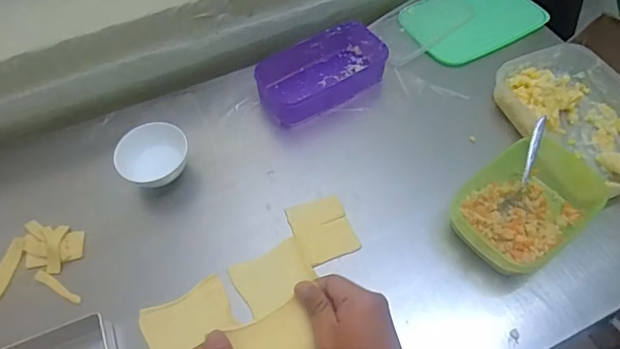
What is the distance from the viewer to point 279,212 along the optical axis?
63.1 centimetres

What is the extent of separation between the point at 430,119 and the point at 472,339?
336mm

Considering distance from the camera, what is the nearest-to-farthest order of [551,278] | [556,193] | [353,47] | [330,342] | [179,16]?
[330,342] < [551,278] < [556,193] < [179,16] < [353,47]

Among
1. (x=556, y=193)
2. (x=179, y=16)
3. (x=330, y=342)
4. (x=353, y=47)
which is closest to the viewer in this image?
(x=330, y=342)

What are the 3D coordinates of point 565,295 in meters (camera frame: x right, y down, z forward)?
(0.321, 0.151, 0.561)

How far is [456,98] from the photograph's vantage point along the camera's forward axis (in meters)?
0.738

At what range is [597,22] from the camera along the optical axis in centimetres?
102.3

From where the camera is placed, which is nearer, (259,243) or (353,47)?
(259,243)

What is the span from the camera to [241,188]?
2.167 ft

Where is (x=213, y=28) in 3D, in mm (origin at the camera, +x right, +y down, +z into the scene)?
(-159, -240, 738)

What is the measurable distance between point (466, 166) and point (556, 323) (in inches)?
9.30

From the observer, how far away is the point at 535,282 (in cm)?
56.8

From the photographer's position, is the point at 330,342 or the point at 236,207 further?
the point at 236,207

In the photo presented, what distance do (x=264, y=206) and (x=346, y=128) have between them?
183 millimetres

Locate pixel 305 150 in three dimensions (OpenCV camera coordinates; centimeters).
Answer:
(-0.6, -3.7, 68.4)

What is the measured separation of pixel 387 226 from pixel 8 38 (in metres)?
0.572

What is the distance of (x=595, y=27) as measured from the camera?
3.377ft

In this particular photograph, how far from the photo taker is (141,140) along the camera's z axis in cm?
62.9

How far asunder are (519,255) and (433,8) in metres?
0.503

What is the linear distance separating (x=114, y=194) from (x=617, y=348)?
1.504m

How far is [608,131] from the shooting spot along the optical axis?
2.252 feet

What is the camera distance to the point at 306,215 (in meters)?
0.623

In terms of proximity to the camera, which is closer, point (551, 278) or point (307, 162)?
point (551, 278)
